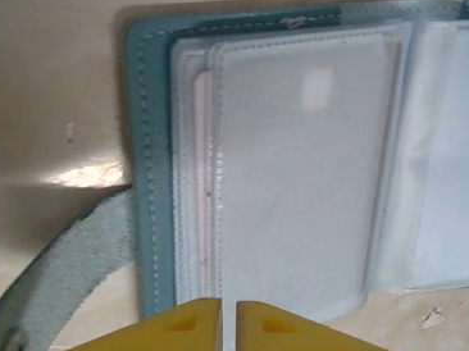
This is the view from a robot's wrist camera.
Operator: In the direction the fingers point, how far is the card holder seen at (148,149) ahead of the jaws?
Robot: 1.4 inches
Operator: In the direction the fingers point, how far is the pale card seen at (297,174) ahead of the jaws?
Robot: 1.8 inches
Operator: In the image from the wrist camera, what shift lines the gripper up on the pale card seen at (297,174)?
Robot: 0.7 inches to the right; 0.2 inches up
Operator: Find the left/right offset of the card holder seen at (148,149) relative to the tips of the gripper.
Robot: 0.8 inches to the left
